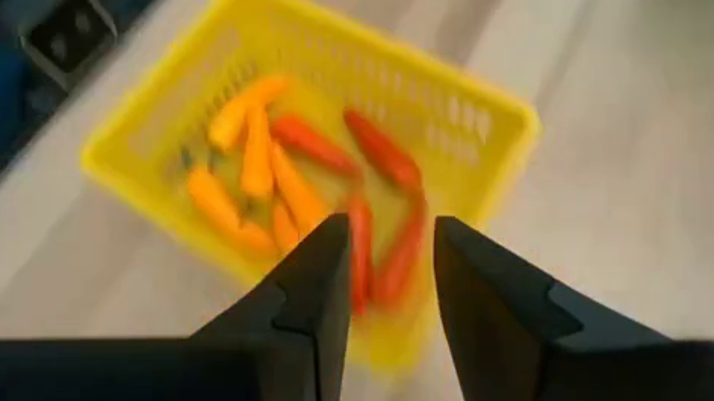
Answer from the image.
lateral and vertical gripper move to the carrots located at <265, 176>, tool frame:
left by 4.9 cm and down by 3.5 cm
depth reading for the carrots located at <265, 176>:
22.9 cm
